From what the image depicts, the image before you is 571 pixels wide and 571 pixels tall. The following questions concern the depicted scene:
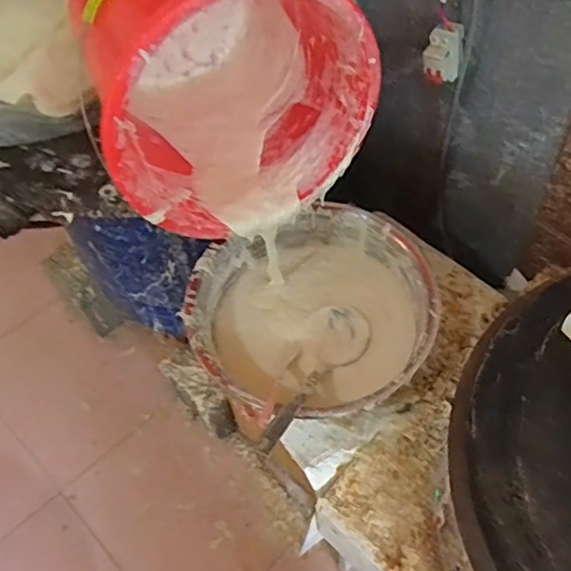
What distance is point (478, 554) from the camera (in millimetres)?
543

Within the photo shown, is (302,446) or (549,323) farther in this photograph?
(302,446)

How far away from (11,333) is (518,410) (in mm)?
1544

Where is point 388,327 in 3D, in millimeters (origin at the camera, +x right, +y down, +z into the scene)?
(176, 72, 967)

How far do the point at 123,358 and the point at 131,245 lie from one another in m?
0.66

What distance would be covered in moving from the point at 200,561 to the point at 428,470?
761 millimetres

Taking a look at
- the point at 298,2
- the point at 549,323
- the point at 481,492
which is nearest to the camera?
the point at 481,492

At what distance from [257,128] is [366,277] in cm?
30.6

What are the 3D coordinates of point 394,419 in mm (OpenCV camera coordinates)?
(175, 215, 903)

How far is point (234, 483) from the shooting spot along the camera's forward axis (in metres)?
1.45

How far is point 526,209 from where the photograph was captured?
3.539ft

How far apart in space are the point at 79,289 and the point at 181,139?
793 mm

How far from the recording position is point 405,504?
32.96 inches

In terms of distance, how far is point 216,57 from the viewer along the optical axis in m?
1.03

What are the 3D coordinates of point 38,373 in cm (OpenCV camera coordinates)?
(-68.5, 25.3, 173.7)

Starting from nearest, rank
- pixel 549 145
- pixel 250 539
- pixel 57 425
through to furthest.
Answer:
1. pixel 549 145
2. pixel 250 539
3. pixel 57 425

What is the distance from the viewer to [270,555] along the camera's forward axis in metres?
1.36

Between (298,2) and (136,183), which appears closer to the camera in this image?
(136,183)

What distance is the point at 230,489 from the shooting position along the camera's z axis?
1.45 m

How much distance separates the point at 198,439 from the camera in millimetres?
1534

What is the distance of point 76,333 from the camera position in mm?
1776

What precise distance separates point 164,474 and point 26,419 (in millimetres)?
440

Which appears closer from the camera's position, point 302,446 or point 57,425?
point 302,446
